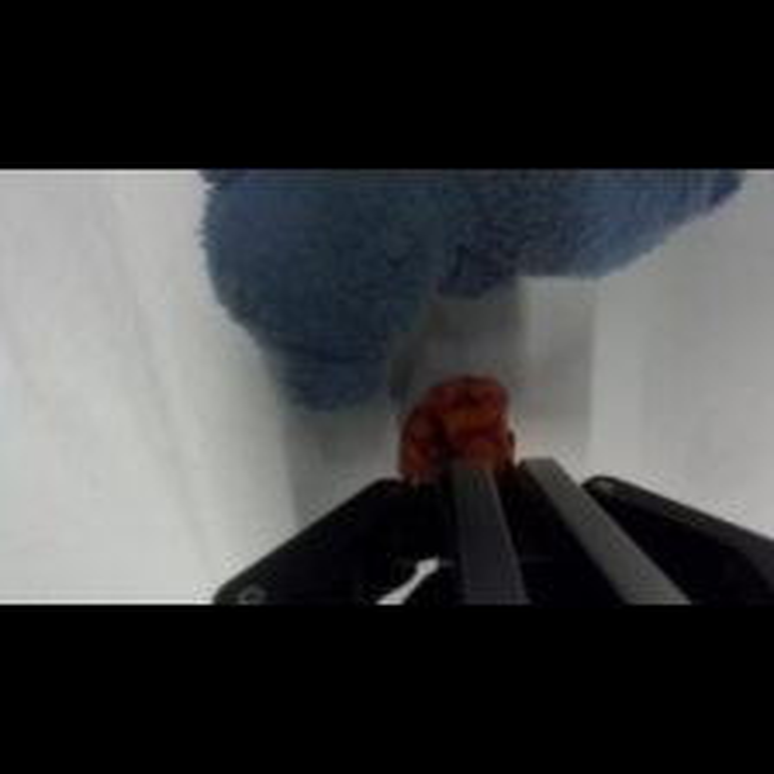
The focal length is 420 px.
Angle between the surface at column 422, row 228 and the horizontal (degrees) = 42
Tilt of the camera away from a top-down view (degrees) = 15
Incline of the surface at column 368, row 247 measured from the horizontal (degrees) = 17
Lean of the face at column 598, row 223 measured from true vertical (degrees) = 71
